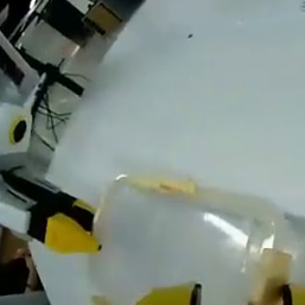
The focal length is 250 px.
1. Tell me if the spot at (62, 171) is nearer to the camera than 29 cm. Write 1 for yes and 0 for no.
0
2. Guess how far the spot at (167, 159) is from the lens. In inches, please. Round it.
12
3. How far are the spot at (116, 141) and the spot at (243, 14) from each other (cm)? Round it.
30
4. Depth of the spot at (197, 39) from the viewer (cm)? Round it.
40
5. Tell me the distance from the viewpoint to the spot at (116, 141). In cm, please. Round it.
44
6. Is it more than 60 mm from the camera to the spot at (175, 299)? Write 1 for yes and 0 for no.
1
